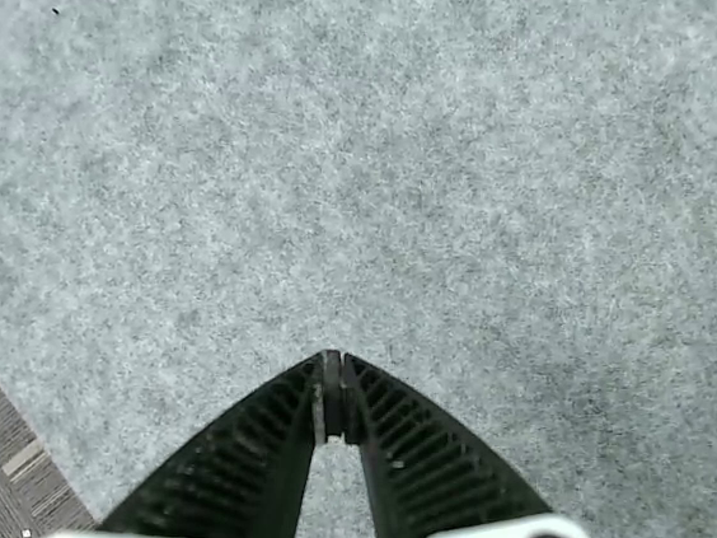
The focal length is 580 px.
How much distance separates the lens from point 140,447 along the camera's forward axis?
8.79 inches

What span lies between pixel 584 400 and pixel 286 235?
0.391 ft

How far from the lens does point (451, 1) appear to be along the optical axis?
0.205 meters

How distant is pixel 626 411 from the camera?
0.193m

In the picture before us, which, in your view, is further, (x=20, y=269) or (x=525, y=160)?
(x=20, y=269)

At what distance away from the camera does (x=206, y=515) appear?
8.4 cm

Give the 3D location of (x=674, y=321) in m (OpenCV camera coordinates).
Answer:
(0.104, 0.017, 0.191)

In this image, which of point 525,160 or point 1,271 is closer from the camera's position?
point 525,160

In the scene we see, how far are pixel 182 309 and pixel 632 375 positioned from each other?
0.162 meters

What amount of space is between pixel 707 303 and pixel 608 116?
0.229ft

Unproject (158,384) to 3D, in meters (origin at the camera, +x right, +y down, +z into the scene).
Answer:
(-0.077, 0.044, 0.222)

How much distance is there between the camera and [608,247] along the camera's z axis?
0.641 ft

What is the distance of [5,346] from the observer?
0.765 feet

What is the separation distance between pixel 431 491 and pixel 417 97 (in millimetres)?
153

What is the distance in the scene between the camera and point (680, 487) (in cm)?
19.0

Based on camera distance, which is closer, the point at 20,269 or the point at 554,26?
the point at 554,26

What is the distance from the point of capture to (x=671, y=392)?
191 millimetres

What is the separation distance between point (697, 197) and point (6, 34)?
266mm

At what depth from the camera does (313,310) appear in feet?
0.697

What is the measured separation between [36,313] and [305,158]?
0.124 metres

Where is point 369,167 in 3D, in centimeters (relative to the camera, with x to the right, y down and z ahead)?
(0.4, -3.7, 21.0)
